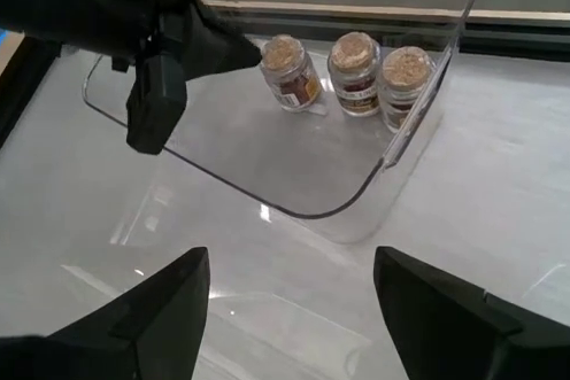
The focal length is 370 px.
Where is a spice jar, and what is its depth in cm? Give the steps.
Pixel: (291, 76)
Edge pixels: (271, 40), (309, 104)
Size in pixels = sqrt((309 - 271)^2 + (104 - 40)^2) = 74 px
True size ≈ 6.3 cm
Distance = focal length * true size / size in pixels = 370 * 6.3 / 74 = 31.5 cm
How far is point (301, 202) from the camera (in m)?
0.310
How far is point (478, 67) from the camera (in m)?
0.289
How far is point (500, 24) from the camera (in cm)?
28.1
